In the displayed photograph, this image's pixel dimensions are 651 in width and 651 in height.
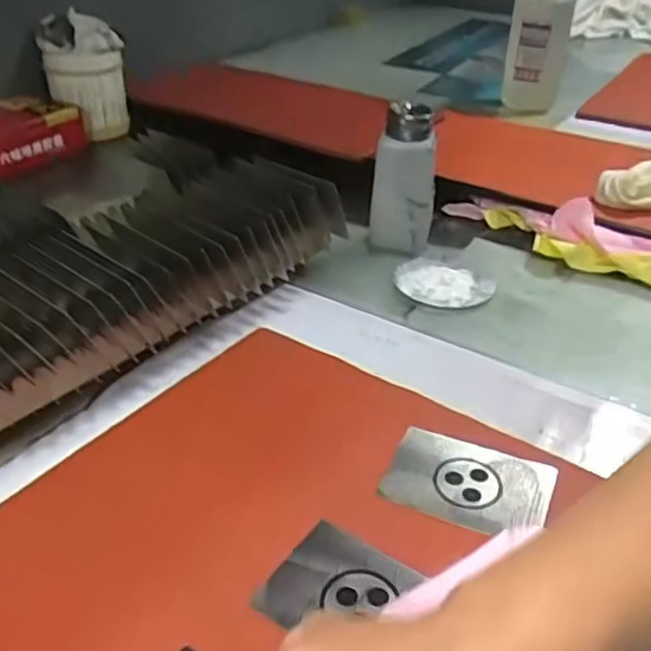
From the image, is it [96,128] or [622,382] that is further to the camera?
[96,128]

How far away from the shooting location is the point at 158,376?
19.12 inches

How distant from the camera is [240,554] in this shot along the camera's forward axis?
36.0 centimetres

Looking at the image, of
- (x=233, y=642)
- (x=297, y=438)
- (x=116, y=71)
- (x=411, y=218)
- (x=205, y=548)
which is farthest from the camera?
(x=116, y=71)

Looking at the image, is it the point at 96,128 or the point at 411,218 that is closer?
the point at 411,218

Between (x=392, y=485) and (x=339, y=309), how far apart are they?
0.20 meters

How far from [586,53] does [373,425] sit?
1179mm

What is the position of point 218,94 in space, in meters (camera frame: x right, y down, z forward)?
(-0.143, -0.310, 0.934)

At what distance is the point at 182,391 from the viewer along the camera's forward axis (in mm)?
466

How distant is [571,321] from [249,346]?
25.7 cm

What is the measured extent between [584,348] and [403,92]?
2.291ft

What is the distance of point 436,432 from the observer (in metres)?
0.42

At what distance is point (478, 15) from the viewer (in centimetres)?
154.2

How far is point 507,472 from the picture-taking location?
15.84 inches

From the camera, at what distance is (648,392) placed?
1.571 feet

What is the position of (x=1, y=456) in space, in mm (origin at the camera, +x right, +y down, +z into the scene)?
(-193, 78, 417)

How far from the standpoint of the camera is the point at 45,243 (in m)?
0.44

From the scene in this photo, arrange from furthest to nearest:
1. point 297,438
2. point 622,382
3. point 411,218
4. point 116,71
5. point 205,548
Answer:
point 116,71 → point 411,218 → point 622,382 → point 297,438 → point 205,548

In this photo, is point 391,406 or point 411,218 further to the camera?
point 411,218

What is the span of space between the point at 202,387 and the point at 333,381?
0.09 meters

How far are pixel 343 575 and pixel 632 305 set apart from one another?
36.8 centimetres

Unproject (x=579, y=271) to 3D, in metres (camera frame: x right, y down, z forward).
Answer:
(0.229, -0.049, 0.636)

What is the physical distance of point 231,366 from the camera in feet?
1.61
